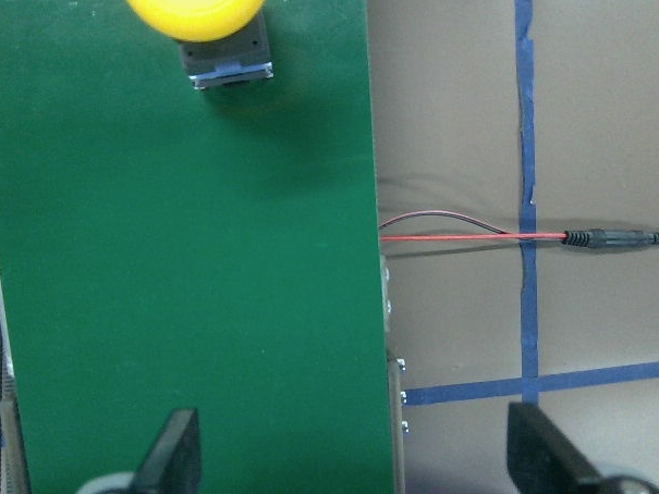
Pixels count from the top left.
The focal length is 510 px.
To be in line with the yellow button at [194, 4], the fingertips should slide 4 cm to the left.
